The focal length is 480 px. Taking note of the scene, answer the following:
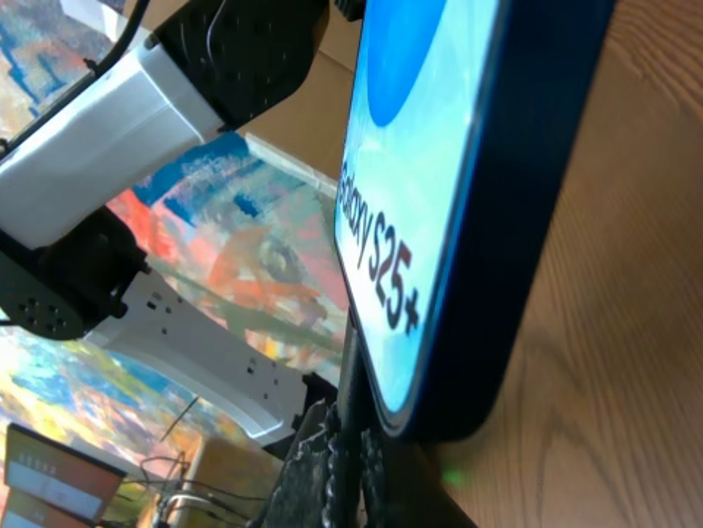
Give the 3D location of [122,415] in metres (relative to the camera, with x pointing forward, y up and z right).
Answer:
(1.426, -0.463, -0.700)

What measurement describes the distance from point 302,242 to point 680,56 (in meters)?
0.733

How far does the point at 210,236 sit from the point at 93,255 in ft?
2.329

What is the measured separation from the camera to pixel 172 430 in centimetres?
146.2

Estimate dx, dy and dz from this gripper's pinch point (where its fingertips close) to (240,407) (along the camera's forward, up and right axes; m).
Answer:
(0.316, -0.090, -0.093)

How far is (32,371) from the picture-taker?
4.363 feet

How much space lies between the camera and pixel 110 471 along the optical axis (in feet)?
4.332

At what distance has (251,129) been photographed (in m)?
0.864

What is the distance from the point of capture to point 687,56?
44.5 centimetres

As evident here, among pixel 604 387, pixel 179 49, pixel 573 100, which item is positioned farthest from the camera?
pixel 604 387

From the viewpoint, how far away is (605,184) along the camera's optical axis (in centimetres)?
46.2

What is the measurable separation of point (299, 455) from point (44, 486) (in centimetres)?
176.0

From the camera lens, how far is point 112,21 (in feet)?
2.614

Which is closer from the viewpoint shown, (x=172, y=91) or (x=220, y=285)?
(x=172, y=91)

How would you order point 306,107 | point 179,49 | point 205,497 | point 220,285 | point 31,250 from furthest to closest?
point 205,497 > point 220,285 > point 306,107 > point 31,250 > point 179,49

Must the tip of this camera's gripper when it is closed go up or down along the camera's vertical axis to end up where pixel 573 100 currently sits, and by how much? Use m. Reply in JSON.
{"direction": "up", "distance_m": 0.046}

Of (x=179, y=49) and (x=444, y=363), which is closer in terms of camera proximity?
(x=444, y=363)

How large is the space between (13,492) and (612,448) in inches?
70.31

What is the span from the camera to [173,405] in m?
1.397

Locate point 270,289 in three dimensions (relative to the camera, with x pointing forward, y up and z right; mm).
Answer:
(1120, -60, -192)

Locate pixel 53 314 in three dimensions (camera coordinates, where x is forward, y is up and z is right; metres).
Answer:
(0.318, -0.035, -0.204)

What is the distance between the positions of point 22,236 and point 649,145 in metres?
0.507

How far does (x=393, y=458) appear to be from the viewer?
71mm

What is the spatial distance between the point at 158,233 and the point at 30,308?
2.487 ft

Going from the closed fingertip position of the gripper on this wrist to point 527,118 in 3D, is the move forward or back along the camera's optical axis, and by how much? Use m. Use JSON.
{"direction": "back", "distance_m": 0.060}

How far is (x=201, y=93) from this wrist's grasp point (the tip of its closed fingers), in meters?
0.181

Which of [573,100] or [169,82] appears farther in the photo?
[169,82]
